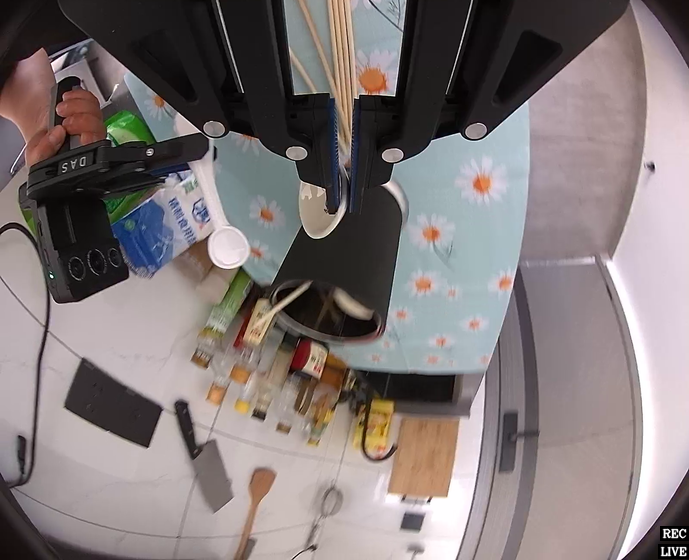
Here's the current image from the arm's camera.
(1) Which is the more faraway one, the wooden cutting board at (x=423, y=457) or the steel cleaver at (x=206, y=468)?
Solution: the wooden cutting board
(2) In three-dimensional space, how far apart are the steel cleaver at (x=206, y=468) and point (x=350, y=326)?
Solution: roughly 465 mm
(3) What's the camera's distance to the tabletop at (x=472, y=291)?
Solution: roughly 401 mm
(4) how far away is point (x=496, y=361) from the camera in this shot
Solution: roughly 1066 mm
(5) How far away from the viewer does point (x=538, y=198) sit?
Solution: roughly 1057 mm
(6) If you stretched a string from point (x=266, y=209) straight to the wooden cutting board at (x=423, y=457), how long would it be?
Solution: roughly 1094 mm
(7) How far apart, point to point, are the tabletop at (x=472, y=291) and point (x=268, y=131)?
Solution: roughly 415 mm
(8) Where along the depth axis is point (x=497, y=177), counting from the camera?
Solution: roughly 247 mm
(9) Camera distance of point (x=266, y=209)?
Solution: roughly 370 mm
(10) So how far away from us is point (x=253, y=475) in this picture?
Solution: roughly 509 mm
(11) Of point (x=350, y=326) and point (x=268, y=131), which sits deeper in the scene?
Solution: point (x=350, y=326)
